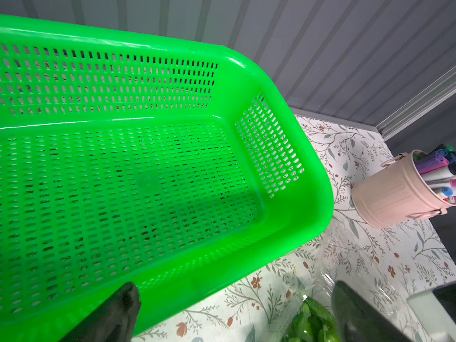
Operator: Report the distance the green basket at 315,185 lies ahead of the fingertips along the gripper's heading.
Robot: Roughly 14.7 cm ahead of the tips.
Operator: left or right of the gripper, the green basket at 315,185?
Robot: Right, judging by the image.
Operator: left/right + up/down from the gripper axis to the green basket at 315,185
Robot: Move the gripper 9.9 cm to the right and 2.7 cm down.
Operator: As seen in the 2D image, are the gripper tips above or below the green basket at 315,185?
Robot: In the 2D image, the gripper tips are below the green basket at 315,185.
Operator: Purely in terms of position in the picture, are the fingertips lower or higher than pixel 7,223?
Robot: In the picture, the fingertips appear lower than pixel 7,223.
